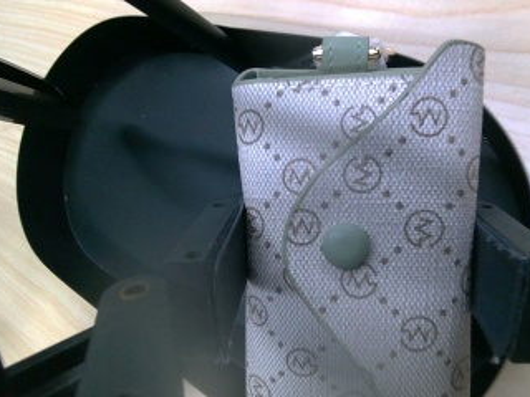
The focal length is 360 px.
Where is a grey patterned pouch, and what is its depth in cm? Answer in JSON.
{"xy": [358, 138], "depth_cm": 7.6}
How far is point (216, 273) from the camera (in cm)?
6.9
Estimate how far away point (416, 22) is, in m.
0.16
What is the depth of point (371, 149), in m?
0.08
